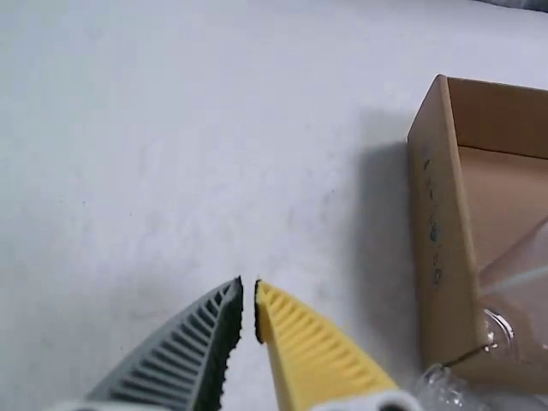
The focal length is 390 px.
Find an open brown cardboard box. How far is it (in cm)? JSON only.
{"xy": [438, 257], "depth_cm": 19.0}
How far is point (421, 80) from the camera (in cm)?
30.1
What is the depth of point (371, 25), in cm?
33.9
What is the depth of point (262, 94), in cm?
27.7
